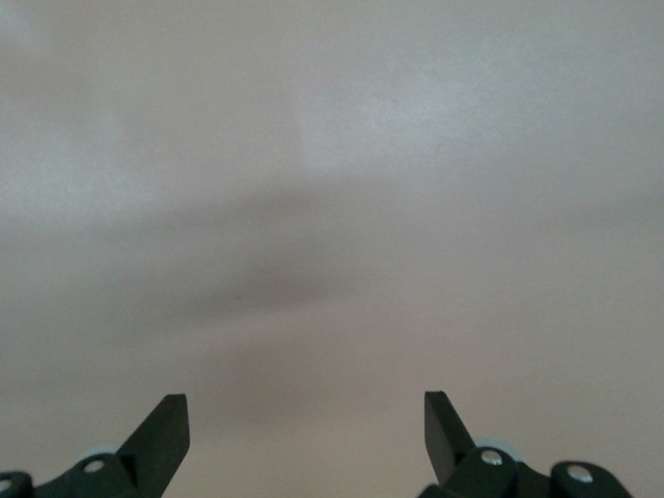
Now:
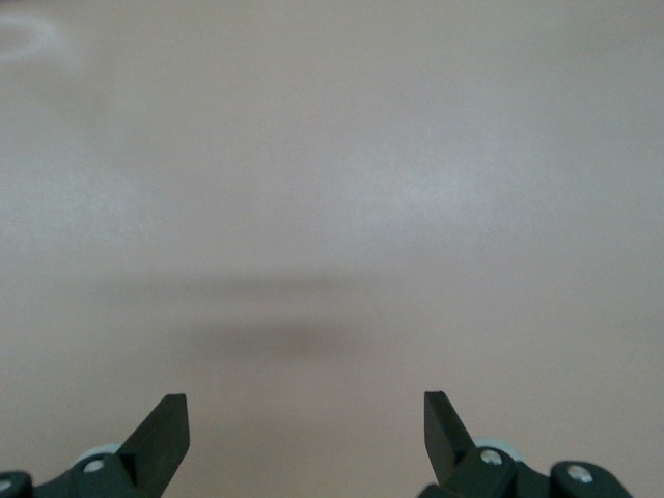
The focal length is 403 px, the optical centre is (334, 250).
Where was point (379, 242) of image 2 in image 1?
[462, 210]
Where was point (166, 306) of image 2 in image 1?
[221, 323]
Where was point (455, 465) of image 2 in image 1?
on the gripper
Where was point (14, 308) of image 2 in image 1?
[48, 353]
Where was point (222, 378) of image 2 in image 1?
[300, 389]
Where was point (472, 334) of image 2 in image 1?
[580, 298]
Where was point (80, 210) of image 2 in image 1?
[93, 230]
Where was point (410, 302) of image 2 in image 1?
[505, 274]
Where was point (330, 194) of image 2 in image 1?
[395, 162]
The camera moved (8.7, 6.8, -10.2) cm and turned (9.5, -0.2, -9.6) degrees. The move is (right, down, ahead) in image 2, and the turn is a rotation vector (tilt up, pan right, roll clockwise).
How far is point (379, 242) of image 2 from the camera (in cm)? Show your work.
Match in image 1: (462, 210)
Lens distortion: small
With the camera's turn undone = (462, 210) rotated by (-9.5, 0.2, 9.6) degrees = (463, 299)
Shift in x = 463 - 379 = 84 px
Pixels from centre = 463 - 334 = 129 px
Depth = (focal length * move right - pixels from centre * move ahead) / shift = (403 * 8.7 - 129 * (-10.2)) / 84 = (3506.1 - (-1315.8)) / 84 = 4821.9 / 84 = 57.4 cm
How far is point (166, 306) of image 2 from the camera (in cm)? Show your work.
Match in image 1: (221, 323)
Lens distortion: small
With the camera's turn undone = (221, 323) rotated by (-9.5, 0.2, 9.6) degrees = (201, 373)
Shift in y = 373 - 306 = 67 px
Pixels from centre = 373 - 250 = 123 px
Depth = (focal length * move down - pixels from centre * move ahead) / shift = (403 * 6.8 - 123 * (-10.2)) / 67 = (2740.4 - (-1254.6)) / 67 = 3995 / 67 = 59.6 cm
